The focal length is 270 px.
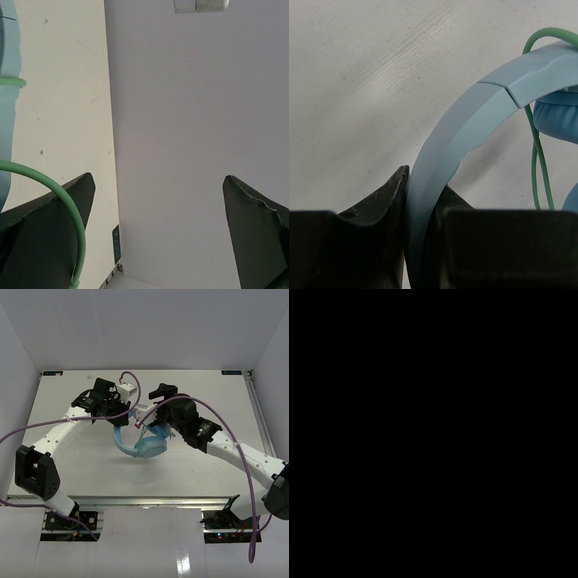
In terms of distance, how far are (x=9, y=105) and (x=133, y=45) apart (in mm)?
486

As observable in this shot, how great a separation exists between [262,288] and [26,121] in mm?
409

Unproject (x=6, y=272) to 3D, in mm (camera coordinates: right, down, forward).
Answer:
(-35, 33, 72)

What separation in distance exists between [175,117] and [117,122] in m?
0.141

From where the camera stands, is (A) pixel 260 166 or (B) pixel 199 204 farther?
(B) pixel 199 204

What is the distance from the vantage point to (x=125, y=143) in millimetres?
654

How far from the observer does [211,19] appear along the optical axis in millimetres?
493

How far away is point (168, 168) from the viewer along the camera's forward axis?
0.626m

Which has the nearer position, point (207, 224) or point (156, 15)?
point (156, 15)

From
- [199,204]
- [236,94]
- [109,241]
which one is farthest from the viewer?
[109,241]

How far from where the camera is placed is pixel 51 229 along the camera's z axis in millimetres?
98

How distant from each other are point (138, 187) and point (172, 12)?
400mm

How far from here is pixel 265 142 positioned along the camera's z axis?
517 mm

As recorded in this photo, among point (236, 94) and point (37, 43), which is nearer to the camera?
point (37, 43)

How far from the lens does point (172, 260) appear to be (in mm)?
705

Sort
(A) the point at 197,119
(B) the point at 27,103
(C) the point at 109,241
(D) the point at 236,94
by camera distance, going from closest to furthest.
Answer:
1. (B) the point at 27,103
2. (D) the point at 236,94
3. (A) the point at 197,119
4. (C) the point at 109,241

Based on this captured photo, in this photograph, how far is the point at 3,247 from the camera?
71 millimetres

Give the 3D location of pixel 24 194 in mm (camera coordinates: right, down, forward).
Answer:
(-184, 77, 431)

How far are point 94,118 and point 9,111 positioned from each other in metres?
0.452

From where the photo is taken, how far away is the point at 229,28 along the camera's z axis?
48.4 centimetres

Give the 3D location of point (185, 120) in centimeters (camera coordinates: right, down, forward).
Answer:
(8.9, -5.1, 57.3)

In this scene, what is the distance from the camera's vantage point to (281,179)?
0.525 m

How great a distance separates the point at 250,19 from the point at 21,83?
0.458 meters
